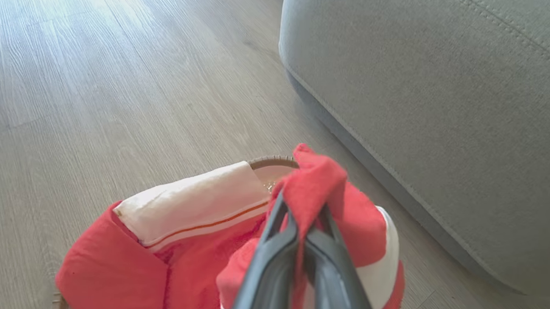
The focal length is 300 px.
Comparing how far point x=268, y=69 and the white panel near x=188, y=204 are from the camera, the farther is point x=268, y=69.
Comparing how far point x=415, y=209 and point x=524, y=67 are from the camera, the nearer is point x=524, y=67.
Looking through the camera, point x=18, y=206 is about 48.2 cm away.
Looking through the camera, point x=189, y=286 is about 32.9 cm away.
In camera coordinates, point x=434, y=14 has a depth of 29.1 cm.
